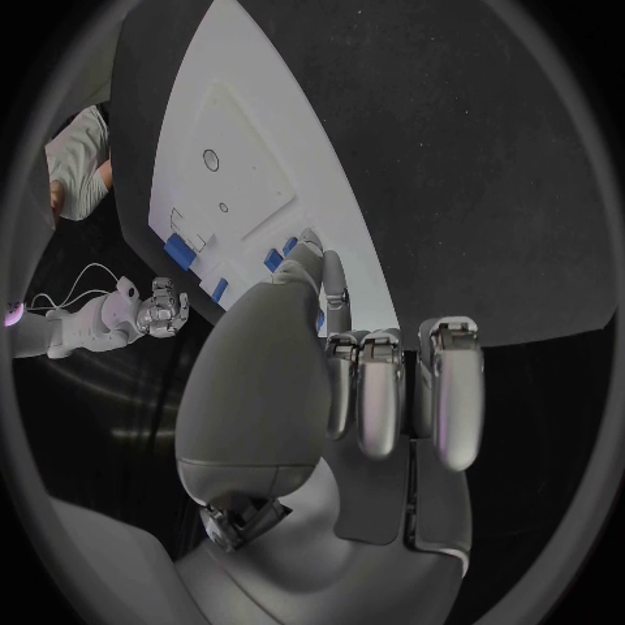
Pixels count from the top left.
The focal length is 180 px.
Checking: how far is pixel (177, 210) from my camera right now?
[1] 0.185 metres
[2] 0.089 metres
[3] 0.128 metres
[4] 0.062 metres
1
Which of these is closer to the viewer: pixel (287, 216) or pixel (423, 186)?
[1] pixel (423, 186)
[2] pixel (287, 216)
1
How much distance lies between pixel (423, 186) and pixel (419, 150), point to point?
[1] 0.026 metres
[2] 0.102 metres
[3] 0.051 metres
1
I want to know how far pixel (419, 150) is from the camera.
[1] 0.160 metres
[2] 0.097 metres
2
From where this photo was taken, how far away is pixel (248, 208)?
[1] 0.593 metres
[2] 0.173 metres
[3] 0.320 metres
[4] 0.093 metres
2
